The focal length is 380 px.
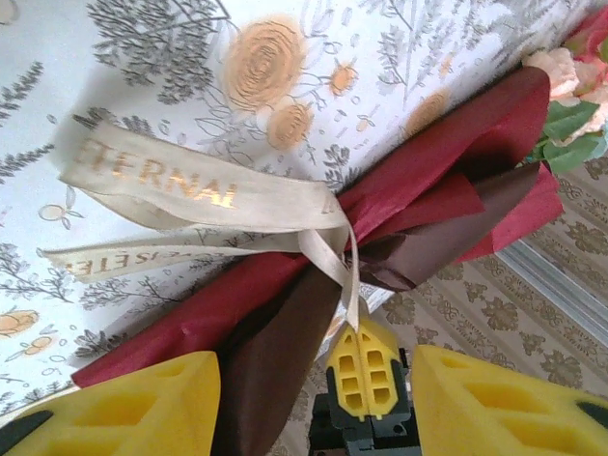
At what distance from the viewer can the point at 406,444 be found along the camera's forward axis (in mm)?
234

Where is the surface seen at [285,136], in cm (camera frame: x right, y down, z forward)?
(-1.0, -4.9, 20.4)

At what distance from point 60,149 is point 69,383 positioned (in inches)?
6.57

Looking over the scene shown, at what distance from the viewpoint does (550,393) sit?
6.6 cm

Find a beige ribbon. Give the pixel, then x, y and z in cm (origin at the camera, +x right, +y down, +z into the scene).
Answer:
[185, 188], at (-4.1, -1.3, 12.9)

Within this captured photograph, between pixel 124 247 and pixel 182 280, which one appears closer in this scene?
pixel 124 247

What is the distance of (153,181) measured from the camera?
126mm

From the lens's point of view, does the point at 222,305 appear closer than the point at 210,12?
No

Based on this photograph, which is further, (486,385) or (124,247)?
(124,247)

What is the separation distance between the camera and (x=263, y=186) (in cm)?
14.8

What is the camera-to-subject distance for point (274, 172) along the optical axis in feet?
0.720

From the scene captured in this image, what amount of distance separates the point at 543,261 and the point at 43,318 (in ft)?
2.658

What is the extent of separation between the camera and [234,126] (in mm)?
175

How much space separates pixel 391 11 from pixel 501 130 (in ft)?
0.479

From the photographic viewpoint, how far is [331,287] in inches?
9.83

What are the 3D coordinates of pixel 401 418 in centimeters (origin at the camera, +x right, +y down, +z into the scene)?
(6.2, 12.0, 23.4)

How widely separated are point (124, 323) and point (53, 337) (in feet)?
0.128

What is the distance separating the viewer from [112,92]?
129mm
